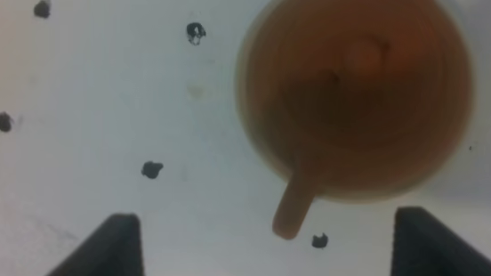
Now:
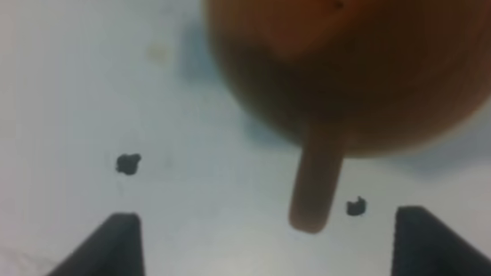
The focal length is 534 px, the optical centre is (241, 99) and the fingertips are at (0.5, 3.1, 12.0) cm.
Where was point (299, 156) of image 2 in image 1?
[290, 179]
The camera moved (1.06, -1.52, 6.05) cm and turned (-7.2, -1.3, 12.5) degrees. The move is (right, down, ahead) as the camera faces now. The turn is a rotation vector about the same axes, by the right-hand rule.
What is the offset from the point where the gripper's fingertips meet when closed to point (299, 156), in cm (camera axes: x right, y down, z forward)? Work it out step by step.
Same point in image 1: (290, 179)
Lens distortion: small
With the camera's turn undone = (290, 179) rotated by (7.2, 1.3, -12.5) degrees = (310, 98)
Shift in y = 98 - 156 = -58 px
Pixels from centre = 98 - 99 = -1 px
Depth = (focal length × move down - pixels from centre × move ahead) / shift = (534 × (-1.52) - (-1) × 6.05) / (-58) = (-811.68 - (-6.05)) / (-58) = -805.63 / (-58) = 13.9 cm
Right of the camera = (x - centre x) × depth / focal length = (299 - 241) × 13.9 / 534 = 1.5 cm
Down from the camera = (y - centre y) × depth / focal length = (156 - 99) × 13.9 / 534 = 1.5 cm
Offset = (right, down, depth) - fingertips = (1.5, 1.5, 13.9) - (0.5, 3.1, 12.0) = (1.0, -1.6, 1.9) cm
Between the fingers? no
